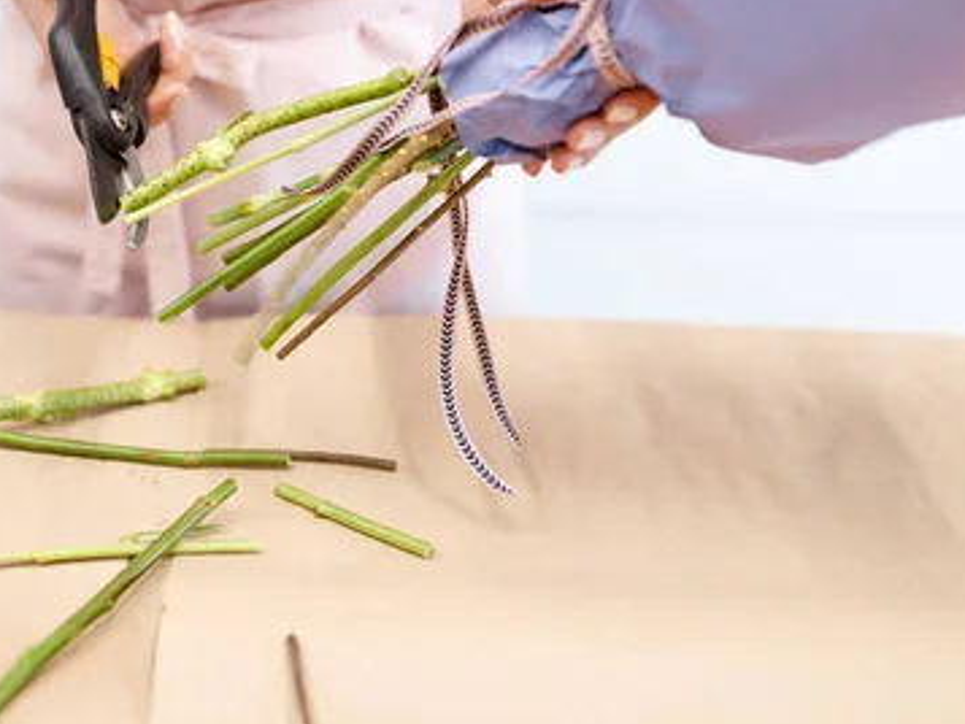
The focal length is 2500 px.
Query: What is the distance between the camera and the trimmed stem piece at pixel (150, 449)? Use metres. No need to be exact. Just the number.
Result: 1.16
Query: how far is the trimmed stem piece at pixel (150, 449) from the green flower stem at pixel (17, 409) in real life
Use metres. No need to be exact. Just the number.
Result: 0.07
Query: Give the depth of the bunch of flower stems relative to the camera. Use metres. No need to be exact. Just the number.
Result: 1.15
Query: Camera distance of the green flower stem at pixel (17, 409)? Use metres. No need to be exact. Just the number.
Result: 1.18
Query: What's the depth of the pruning shears at pixel (104, 93) in this frame? Use metres. No need to be exact. Just the number.
Result: 1.16
